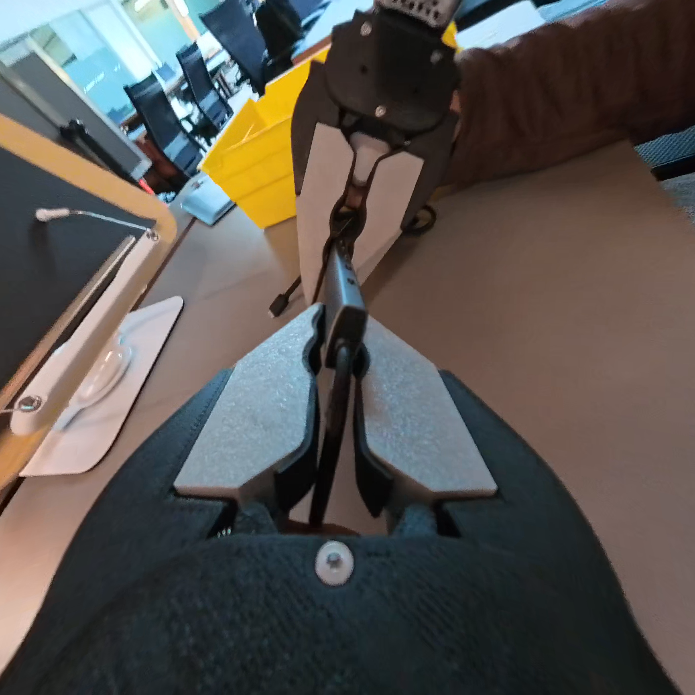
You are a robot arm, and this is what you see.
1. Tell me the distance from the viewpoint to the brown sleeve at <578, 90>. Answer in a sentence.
The camera sees the brown sleeve at <578, 90> at a depth of 231 millimetres.
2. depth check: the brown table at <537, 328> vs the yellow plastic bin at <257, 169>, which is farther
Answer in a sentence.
Looking at the brown table at <537, 328> and the yellow plastic bin at <257, 169>, the one further back is the yellow plastic bin.
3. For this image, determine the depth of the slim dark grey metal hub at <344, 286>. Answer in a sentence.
As far as I can tell, the slim dark grey metal hub at <344, 286> is 120 millimetres from the camera.
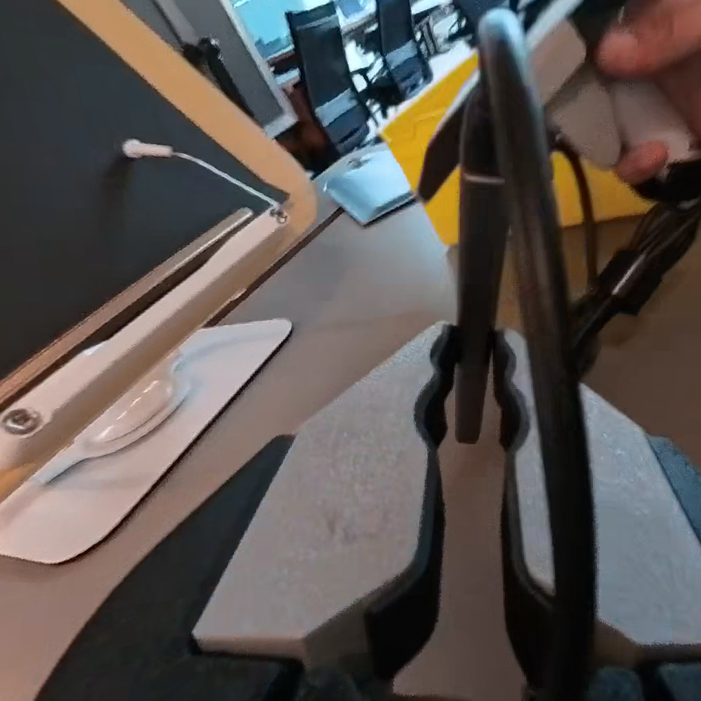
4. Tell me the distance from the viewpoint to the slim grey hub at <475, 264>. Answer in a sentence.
The camera sees the slim grey hub at <475, 264> at a depth of 111 millimetres.
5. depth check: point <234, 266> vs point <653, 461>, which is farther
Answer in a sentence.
Looking at point <234, 266> and point <653, 461>, the one further back is point <234, 266>.
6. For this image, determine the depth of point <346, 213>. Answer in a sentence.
As far as I can tell, point <346, 213> is 672 millimetres from the camera.
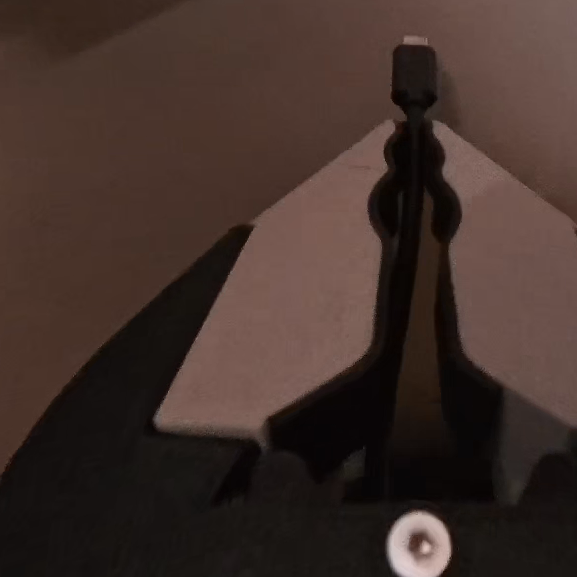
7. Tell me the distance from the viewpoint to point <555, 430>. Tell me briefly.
The camera sees point <555, 430> at a depth of 63 millimetres.
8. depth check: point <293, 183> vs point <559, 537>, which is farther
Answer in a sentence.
Looking at point <293, 183> and point <559, 537>, the one further back is point <293, 183>.
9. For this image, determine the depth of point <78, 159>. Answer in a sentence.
As far as I can tell, point <78, 159> is 156 millimetres from the camera.
